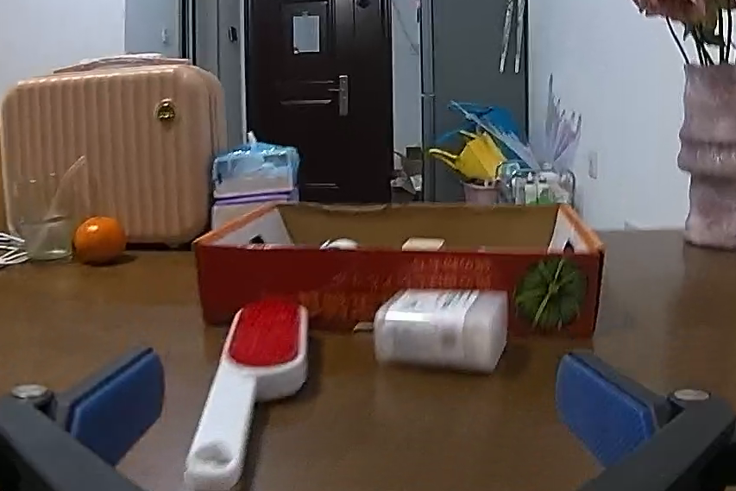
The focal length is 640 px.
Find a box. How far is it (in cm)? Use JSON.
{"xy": [535, 253], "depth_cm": 46.3}
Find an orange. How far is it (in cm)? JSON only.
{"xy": [99, 242], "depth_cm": 71.5}
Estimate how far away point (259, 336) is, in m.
0.417
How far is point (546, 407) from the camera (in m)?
0.363
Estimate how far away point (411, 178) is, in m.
4.359
